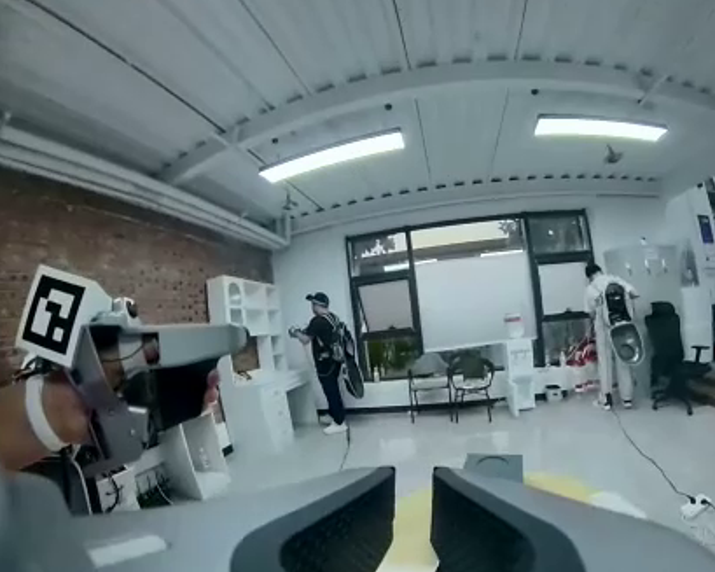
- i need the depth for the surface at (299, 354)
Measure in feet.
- 11.5 ft.
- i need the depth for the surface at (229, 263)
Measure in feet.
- 10.4 ft.
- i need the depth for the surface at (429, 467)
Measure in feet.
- 5.3 ft.
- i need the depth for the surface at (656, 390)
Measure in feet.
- 5.1 ft.
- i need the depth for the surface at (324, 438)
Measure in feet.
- 8.3 ft.
